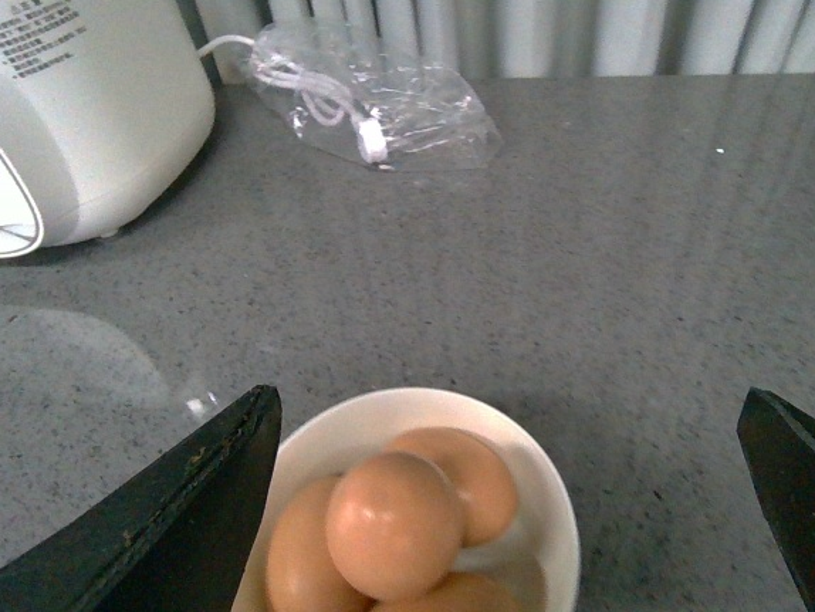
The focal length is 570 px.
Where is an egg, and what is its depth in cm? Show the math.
Pixel: (395, 513)
Edges: (351, 469), (436, 582)
Size in pixels = √((436 − 351)² + (582 − 469)²) = 141 px
Actual size ≈ 4.3 cm
Depth = focal length × actual size ÷ size in pixels = 570 × 4.3 ÷ 141 = 17.4 cm
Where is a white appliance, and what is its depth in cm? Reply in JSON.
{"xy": [105, 90], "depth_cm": 32.9}
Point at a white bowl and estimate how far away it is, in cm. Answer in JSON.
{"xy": [534, 558], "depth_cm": 20.3}
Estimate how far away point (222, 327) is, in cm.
32.3
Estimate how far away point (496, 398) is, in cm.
27.9
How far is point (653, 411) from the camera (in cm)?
26.9
